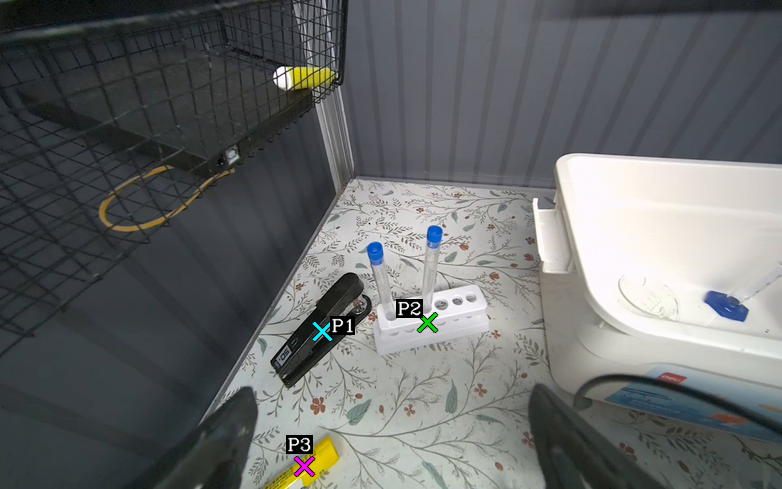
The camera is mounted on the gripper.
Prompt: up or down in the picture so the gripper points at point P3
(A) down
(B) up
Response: A

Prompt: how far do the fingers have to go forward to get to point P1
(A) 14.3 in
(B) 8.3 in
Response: B

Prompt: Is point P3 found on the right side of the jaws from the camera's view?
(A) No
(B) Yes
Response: A

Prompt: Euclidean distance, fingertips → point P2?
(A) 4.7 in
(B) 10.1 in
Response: B

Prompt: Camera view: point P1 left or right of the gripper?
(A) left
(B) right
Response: A

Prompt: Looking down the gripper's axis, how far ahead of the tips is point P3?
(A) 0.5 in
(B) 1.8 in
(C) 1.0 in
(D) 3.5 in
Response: D

